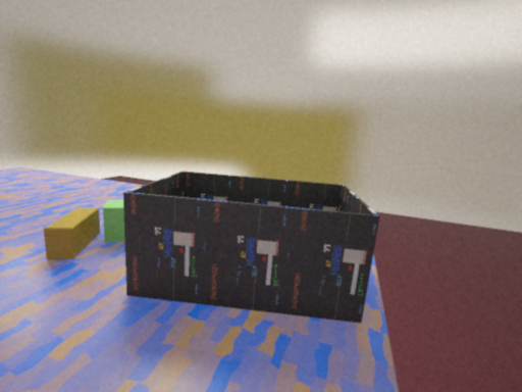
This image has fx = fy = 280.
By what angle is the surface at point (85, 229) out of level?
about 90°
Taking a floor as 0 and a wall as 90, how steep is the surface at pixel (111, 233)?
about 90°
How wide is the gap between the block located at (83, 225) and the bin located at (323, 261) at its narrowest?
about 4.4 inches
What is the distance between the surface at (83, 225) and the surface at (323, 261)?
about 13.8 inches
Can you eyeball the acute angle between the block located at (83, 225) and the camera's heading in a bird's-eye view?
about 12°
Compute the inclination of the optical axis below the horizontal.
about 13°
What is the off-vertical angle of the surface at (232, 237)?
about 0°
